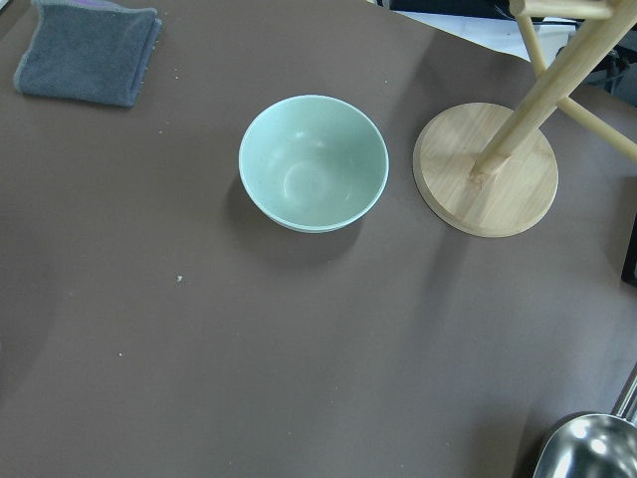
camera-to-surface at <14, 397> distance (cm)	38.9
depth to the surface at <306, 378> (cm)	40.7
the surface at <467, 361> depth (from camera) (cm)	42.0
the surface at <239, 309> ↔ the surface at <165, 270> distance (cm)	7.9
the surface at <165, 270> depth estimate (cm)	43.0
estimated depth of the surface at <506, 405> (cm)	41.0
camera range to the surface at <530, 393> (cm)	41.5
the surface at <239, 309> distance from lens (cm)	42.3
